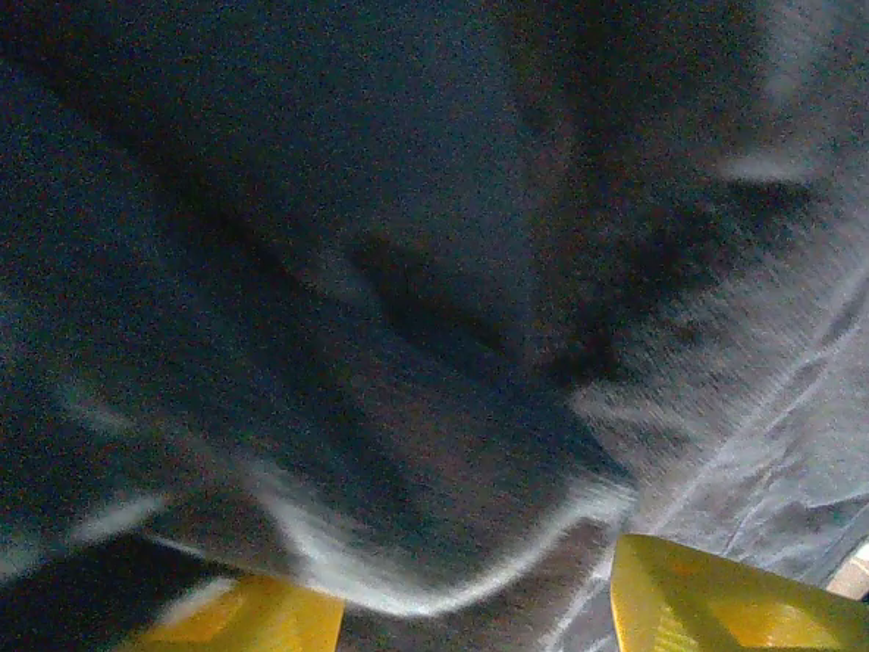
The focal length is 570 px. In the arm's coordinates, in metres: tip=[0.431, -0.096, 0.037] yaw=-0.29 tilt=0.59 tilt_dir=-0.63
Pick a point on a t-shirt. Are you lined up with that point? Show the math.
T-shirt: pixel (441, 294)
Where the gripper would land: (424, 484)
Error right in the image ≈ 0.006 m
Error up in the image ≈ 0.040 m
Image right, in the arm's axes = (cos(yaw), sin(yaw)) = (cos(-0.29), sin(-0.29)) = (0.958, -0.286)
Image up, in the arm's axes = (-sin(yaw), cos(yaw)) = (0.286, 0.958)
Move = error right × image right + error up × image up = 0.006 × (0.958, -0.286) + 0.040 × (0.286, 0.958) = (0.017, 0.037) m
New position = tip + move = (0.431, -0.096) + (0.017, 0.037) = (0.448, -0.059) m
Length of the move = √(0.017² + 0.037²) = 0.041 m
Lined up (within 0.02 m)? 0.041 ≥ 0.02, so no
